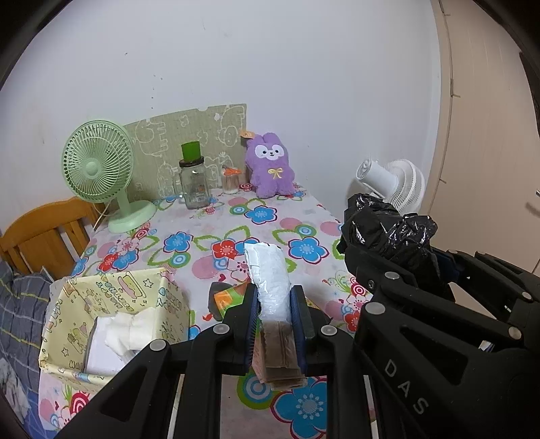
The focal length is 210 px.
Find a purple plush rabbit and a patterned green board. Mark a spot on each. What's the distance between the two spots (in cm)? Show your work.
Purple plush rabbit: pixel (270, 165), depth ≈ 58.9 cm
Patterned green board: pixel (189, 135), depth ≈ 57.3 cm
Difference across the image ≈ 28.5 cm
Depth difference = 58.9 − 57.3 = 1.6 cm
Total distance = √(difference across the image² + depth difference²) = √(28.5² + 1.6²) = 28.5 cm
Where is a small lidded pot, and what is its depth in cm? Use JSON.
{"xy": [231, 181], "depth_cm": 62.3}
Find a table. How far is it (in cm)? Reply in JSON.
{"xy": [236, 220], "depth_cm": 51.5}
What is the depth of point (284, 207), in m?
0.56
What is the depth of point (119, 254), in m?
0.40
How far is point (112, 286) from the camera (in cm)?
22.5
